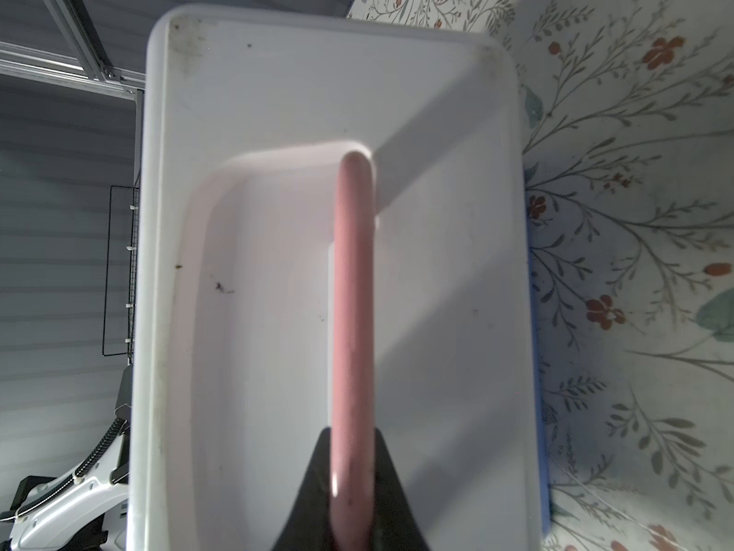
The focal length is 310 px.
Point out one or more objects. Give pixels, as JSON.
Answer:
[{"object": "pink handle", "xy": [353, 311]}]

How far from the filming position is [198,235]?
0.09 m

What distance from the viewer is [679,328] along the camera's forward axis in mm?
155

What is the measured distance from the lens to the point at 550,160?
0.686 ft

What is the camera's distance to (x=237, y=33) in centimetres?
9.2

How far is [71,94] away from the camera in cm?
65.2

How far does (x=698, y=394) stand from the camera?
0.15 metres

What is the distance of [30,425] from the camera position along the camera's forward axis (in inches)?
24.25

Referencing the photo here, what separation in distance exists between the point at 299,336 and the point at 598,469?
0.20 metres

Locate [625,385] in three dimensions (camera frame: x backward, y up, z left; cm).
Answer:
(-17.4, -5.5, -13.9)

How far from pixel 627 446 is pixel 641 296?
0.248 feet

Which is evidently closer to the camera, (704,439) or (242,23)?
(242,23)

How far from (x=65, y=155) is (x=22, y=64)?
0.18 meters

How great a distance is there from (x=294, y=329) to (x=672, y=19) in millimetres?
225

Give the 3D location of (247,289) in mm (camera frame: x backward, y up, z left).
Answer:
(-94, -4, 37)

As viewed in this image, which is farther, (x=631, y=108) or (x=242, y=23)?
(x=631, y=108)

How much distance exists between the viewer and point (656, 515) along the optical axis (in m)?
0.16

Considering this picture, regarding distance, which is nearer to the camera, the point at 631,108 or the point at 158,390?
the point at 158,390
